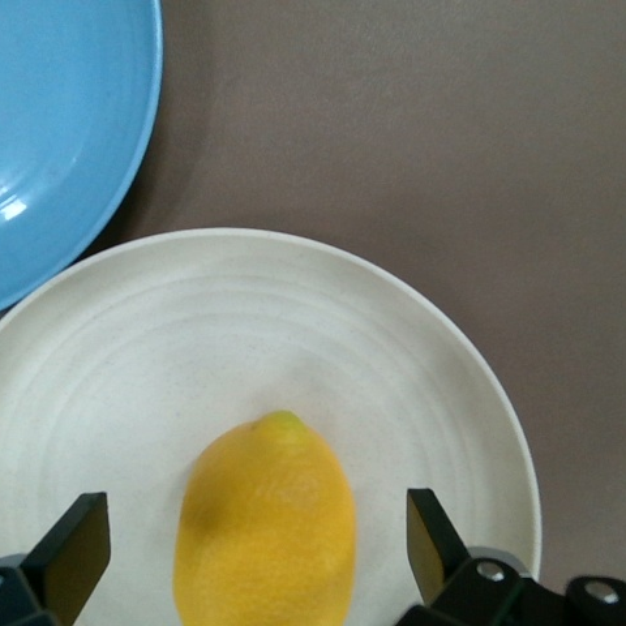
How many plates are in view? Two plates.
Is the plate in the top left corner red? No, the plate in the top left corner is blue.
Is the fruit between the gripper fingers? Yes, it is.
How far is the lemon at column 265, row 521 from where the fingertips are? 0.7 inches
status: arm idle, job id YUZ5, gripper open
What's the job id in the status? YUZ5
